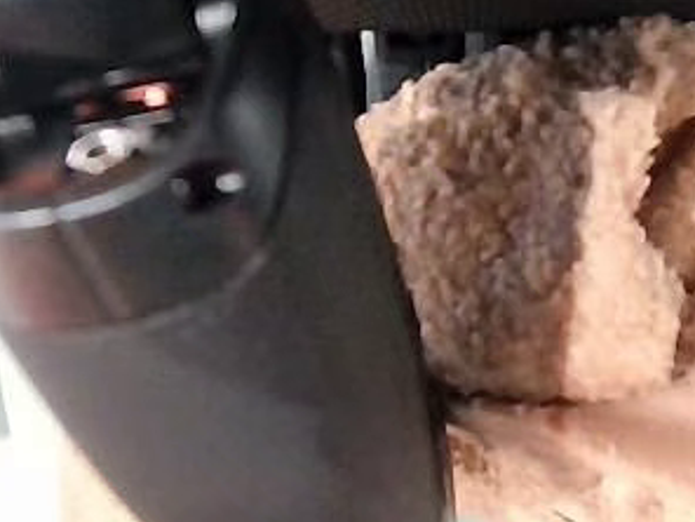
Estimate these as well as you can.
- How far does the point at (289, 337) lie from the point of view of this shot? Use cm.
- 6.4 cm
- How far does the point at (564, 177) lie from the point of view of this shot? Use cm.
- 7.9 cm
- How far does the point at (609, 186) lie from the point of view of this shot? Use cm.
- 7.7 cm
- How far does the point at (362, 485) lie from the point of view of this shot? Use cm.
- 7.7 cm
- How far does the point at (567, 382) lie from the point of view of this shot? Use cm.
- 8.5 cm
